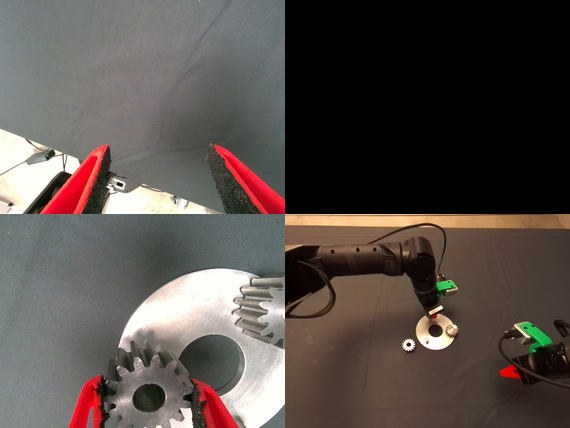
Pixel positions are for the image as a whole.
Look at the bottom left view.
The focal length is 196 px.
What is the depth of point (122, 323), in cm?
13.7
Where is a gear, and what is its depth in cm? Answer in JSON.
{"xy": [265, 310], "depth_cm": 10.7}
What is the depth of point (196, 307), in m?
0.130
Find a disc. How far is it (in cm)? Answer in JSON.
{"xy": [189, 314], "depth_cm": 13.1}
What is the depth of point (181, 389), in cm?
8.8
